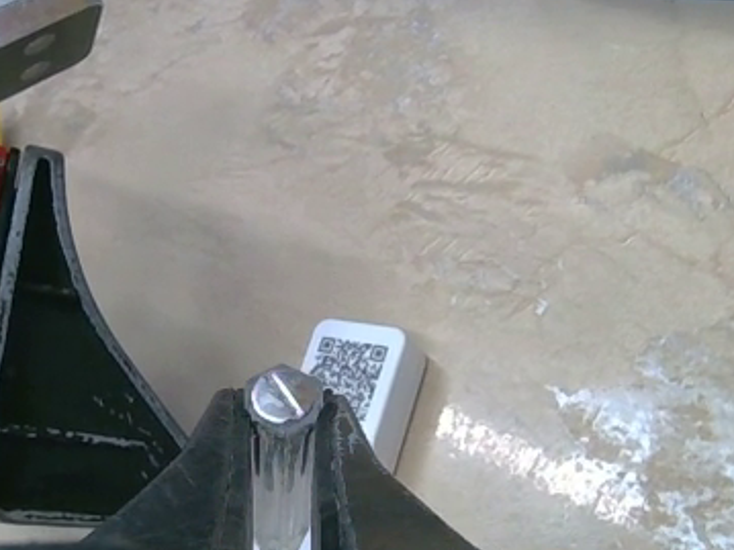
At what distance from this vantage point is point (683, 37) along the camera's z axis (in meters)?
0.288

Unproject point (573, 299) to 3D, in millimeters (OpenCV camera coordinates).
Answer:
(64, 8, 259)

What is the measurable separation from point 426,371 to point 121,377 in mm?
101

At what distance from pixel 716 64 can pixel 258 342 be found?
0.184 metres

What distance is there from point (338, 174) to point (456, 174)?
52mm

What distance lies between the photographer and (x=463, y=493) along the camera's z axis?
0.801 ft

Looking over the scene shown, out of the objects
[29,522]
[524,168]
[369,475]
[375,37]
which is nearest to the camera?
[369,475]

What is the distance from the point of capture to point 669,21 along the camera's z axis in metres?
0.294

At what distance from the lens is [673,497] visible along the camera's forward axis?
22.0 cm

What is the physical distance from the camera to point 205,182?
36.2cm

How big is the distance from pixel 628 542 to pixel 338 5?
0.267m

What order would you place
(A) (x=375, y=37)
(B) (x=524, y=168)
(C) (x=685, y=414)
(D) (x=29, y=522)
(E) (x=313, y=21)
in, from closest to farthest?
(D) (x=29, y=522)
(C) (x=685, y=414)
(B) (x=524, y=168)
(A) (x=375, y=37)
(E) (x=313, y=21)

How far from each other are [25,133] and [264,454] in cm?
38.4

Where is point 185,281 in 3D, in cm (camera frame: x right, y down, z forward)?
(-7.8, 0.3, 33.8)

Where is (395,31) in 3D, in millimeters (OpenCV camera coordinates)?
(12, -104, 353)

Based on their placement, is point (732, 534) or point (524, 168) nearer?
point (732, 534)

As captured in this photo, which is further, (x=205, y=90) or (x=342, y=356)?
(x=205, y=90)

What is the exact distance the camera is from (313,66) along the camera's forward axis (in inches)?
14.43

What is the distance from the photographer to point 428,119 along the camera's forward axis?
0.321 metres

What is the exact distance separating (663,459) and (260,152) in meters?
0.211

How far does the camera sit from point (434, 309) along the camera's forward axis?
27.9cm

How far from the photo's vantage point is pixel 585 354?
24.9 cm

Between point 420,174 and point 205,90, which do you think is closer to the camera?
point 420,174
